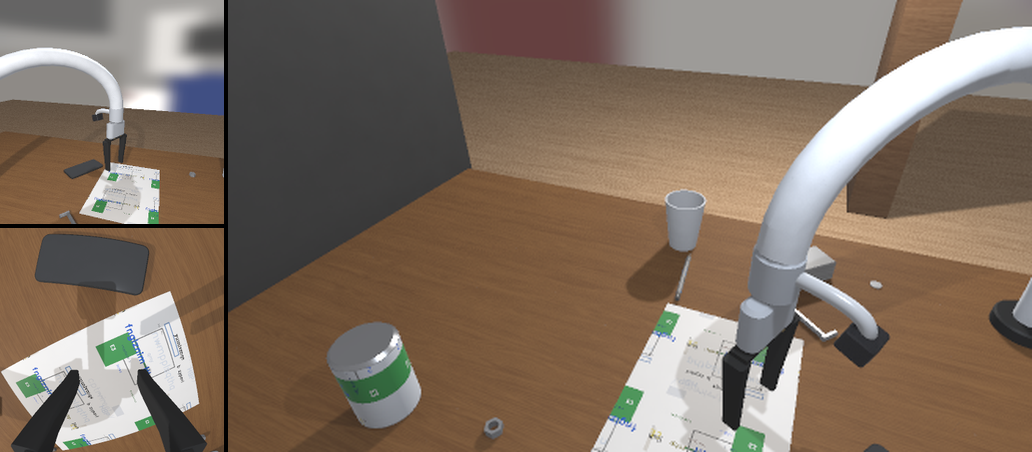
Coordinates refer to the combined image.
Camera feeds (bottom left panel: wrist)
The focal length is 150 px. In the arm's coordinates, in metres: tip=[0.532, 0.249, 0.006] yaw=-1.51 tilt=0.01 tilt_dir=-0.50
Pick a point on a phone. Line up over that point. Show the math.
Phone: pixel (92, 263)
Where the gripper would land: (107, 359)
Offset right in the picture ≈ -0.016 m
Offset up in the picture ≈ 0.128 m
Picture right, in the arm's axes = (cos(yaw), sin(yaw)) = (cos(-1.51), sin(-1.51)) = (0.061, -0.998)
Picture up, in the arm's axes = (-sin(yaw), cos(yaw)) = (0.998, 0.061)
Move = offset right × picture right + offset up × picture up = -0.016 × (0.061, -0.998) + 0.128 × (0.998, 0.061) = (0.127, 0.024) m
New position = tip + move = (0.532, 0.249) + (0.127, 0.024) = (0.659, 0.273) m
Length of the move = √(0.127² + 0.024²) = 0.129 m
Lined up before the move (within 0.02 m)? 0.129 ≥ 0.02, so no
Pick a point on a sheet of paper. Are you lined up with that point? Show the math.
Sheet of paper: pixel (110, 372)
Where the gripper would land: (107, 359)
Offset right in the picture ≈ 0.005 m
Offset up in the picture ≈ -0.021 m
Picture right, in the arm's axes = (cos(yaw), sin(yaw)) = (cos(-1.51), sin(-1.51)) = (0.061, -0.998)
Picture up, in the arm's axes = (-sin(yaw), cos(yaw)) = (0.998, 0.061)
Move = offset right × picture right + offset up × picture up = 0.005 × (0.061, -0.998) + (-0.021) × (0.998, 0.061) = (-0.021, -0.006) m
New position = tip + move = (0.532, 0.249) + (-0.021, -0.006) = (0.511, 0.243) m
Length of the move = √((-0.021)² + (-0.006)²) = 0.022 m
Lined up (within 0.02 m)? 0.022 ≥ 0.02, so no
